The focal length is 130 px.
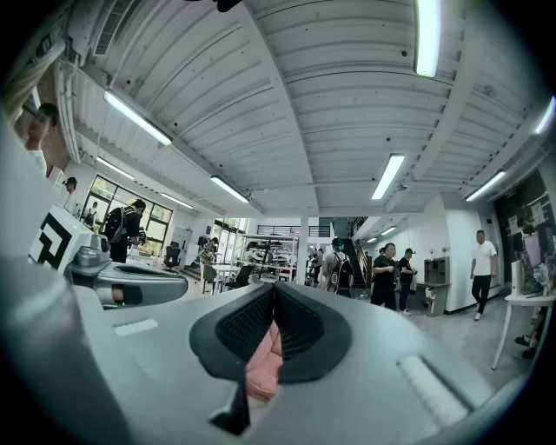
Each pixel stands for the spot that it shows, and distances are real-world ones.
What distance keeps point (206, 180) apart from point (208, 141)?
1.344 metres

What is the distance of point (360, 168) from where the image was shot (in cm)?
200.0

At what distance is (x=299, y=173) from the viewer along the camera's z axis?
8.019ft

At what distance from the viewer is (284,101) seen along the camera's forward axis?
1058mm

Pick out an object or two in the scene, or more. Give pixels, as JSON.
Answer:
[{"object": "pink armchair", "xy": [261, 364]}]

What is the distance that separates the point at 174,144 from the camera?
5.424 feet

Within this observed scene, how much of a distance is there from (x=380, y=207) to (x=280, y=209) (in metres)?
2.996

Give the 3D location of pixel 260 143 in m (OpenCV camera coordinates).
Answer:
(-0.231, -1.169, 1.861)

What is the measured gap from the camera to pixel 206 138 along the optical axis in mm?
1780

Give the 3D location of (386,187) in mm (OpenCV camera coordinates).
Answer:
(1763, -514, 1700)

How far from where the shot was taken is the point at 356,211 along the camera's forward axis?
338.3 cm

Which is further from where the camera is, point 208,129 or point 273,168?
point 273,168

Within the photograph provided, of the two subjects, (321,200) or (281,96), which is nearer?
(281,96)

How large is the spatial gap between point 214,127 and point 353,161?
2225 mm

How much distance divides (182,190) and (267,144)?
320.1 centimetres

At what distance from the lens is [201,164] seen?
2.216 m

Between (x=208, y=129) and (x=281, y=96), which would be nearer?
(x=281, y=96)

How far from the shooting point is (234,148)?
1.978 metres
